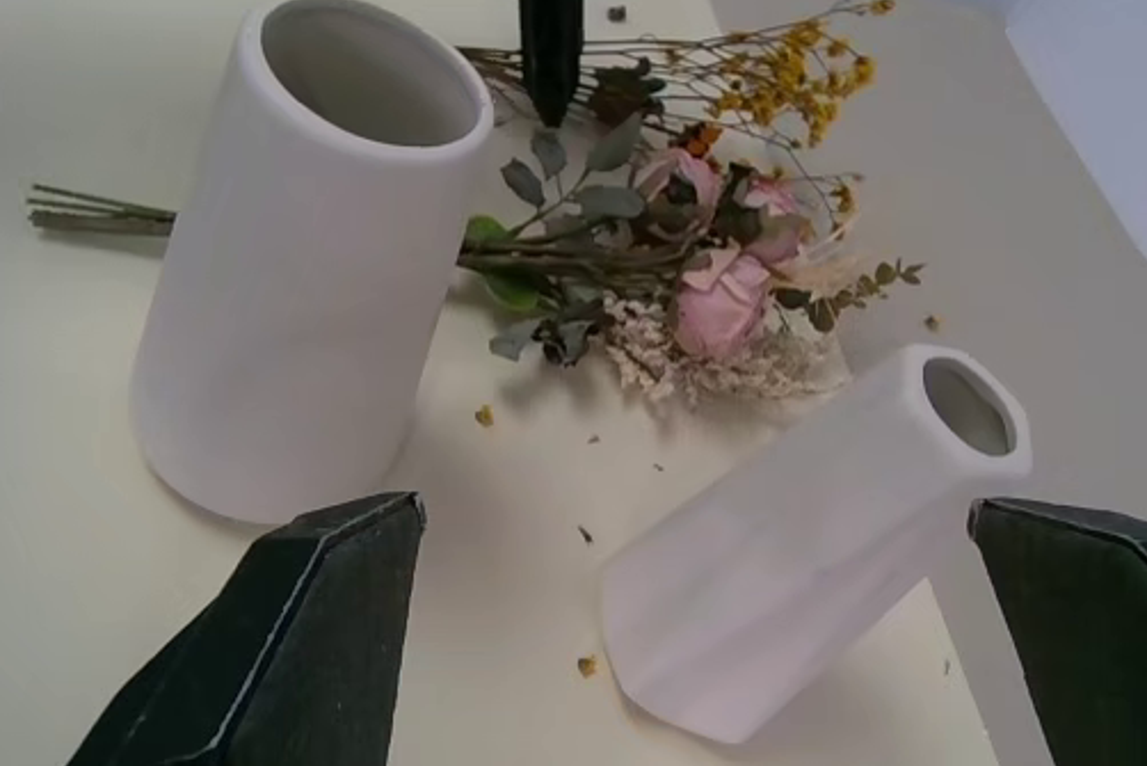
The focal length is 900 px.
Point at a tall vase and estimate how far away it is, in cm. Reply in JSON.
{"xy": [316, 236], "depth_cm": 19.7}
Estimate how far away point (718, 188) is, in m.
0.384
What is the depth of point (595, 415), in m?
0.370
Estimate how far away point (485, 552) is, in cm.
31.2
